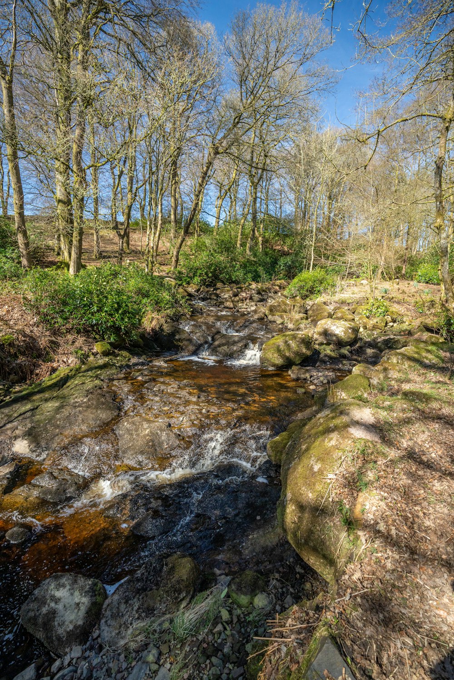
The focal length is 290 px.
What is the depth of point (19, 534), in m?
3.260
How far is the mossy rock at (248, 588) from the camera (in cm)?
239.6
